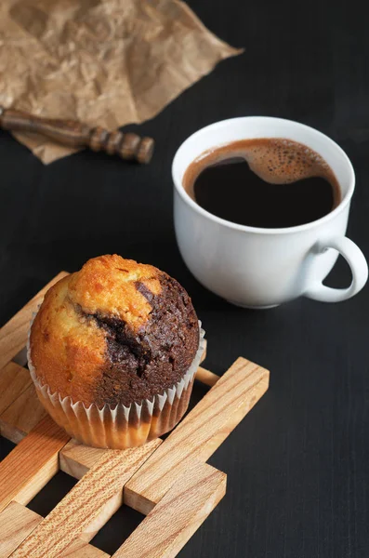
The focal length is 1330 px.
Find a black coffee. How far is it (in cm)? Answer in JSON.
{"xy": [264, 183], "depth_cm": 62.7}
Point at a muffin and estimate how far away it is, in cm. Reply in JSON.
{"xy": [114, 352], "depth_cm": 52.4}
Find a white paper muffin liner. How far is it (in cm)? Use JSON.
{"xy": [120, 417], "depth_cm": 53.7}
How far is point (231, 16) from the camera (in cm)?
85.6
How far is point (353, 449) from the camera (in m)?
0.584
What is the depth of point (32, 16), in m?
0.801
